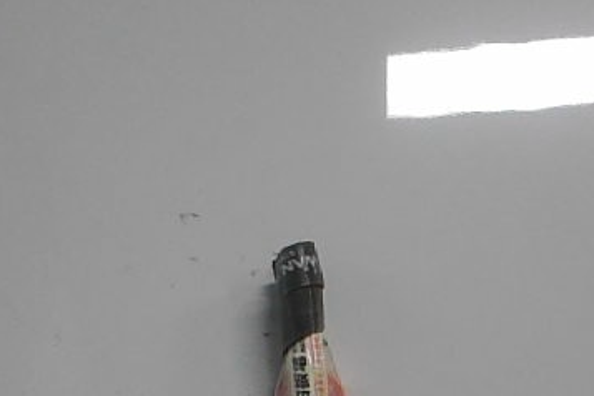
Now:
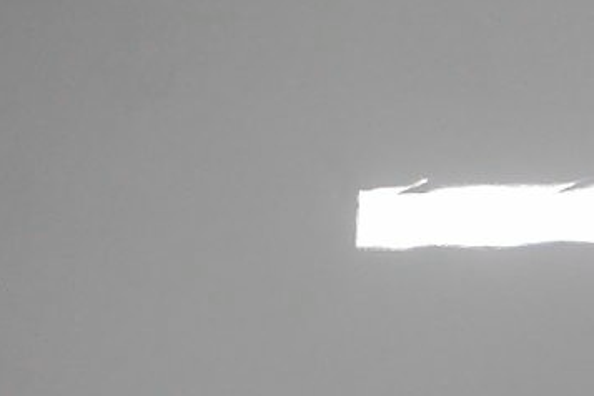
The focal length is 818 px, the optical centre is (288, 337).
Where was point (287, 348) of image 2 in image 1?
[317, 7]
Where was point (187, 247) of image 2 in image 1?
out of view
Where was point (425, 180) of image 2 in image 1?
out of view
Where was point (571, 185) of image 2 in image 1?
out of view
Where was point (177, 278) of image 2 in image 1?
out of view
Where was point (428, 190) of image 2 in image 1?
out of view
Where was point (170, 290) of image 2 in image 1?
out of view
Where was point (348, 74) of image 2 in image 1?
out of view
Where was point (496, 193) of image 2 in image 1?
out of view
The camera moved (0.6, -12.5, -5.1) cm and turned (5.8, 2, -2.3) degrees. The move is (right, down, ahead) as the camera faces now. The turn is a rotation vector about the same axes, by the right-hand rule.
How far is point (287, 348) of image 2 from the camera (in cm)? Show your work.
In image 1: (317, 7)
Lens distortion: small
Without the rotation = (317, 7) rotated by (-5.8, -2, 2.3) degrees = (299, 101)
Shift in y = 101 − 348 = -247 px
Pixels from centre = 101 − 337 = -236 px
Depth = (focal length × move down − pixels from centre × move ahead) ÷ shift = (818 × (-12.5) − (-236) × (-5.1)) ÷ (-247) = (-10225 − 1203.6) ÷ (-247) = -11428.6 ÷ (-247) = 46.3 cm
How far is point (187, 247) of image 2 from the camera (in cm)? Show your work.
In image 1: out of view, so can't triangulate
Depth ≈ 48.4 cm
